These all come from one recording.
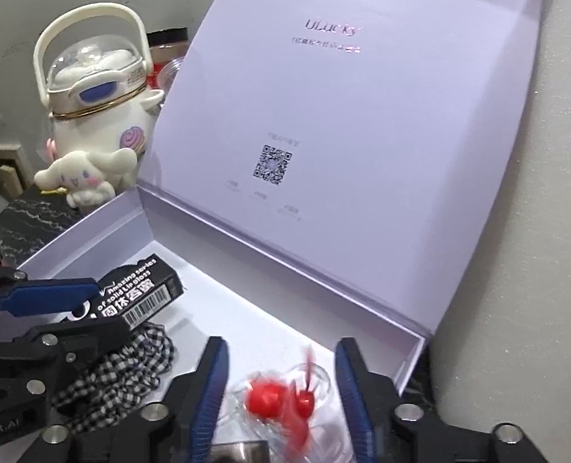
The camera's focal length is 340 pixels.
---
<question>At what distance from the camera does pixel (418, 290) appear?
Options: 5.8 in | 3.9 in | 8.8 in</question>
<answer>5.8 in</answer>
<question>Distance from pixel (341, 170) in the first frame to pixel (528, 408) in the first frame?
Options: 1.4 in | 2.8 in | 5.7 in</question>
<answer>5.7 in</answer>
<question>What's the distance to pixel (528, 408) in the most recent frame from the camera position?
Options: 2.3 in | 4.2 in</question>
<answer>4.2 in</answer>
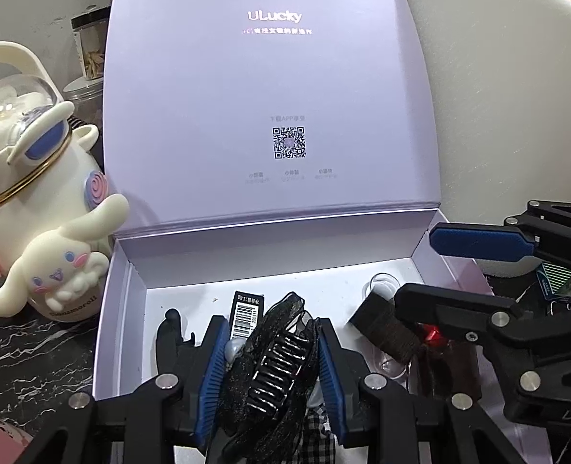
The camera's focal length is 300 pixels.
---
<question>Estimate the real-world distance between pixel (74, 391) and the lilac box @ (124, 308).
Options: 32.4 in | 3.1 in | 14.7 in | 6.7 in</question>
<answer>3.1 in</answer>
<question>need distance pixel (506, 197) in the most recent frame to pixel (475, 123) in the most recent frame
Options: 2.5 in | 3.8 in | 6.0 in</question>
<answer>2.5 in</answer>
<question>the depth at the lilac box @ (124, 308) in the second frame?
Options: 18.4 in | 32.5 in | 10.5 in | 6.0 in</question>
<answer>6.0 in</answer>
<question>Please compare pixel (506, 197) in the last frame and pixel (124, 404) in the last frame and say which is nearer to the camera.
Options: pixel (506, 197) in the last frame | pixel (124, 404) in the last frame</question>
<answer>pixel (124, 404) in the last frame</answer>
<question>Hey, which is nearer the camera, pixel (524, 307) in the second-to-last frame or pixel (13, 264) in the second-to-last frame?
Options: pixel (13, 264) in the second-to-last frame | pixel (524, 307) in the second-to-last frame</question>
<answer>pixel (524, 307) in the second-to-last frame</answer>
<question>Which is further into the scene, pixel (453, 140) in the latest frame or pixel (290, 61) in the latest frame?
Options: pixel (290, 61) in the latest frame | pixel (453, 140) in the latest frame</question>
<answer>pixel (453, 140) in the latest frame</answer>
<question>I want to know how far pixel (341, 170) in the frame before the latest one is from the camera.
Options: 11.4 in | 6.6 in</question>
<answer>6.6 in</answer>
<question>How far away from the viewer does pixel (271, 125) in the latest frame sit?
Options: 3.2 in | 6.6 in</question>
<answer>6.6 in</answer>
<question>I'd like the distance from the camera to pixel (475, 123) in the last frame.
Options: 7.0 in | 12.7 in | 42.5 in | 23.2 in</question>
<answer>7.0 in</answer>
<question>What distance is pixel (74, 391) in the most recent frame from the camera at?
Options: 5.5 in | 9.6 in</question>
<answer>5.5 in</answer>
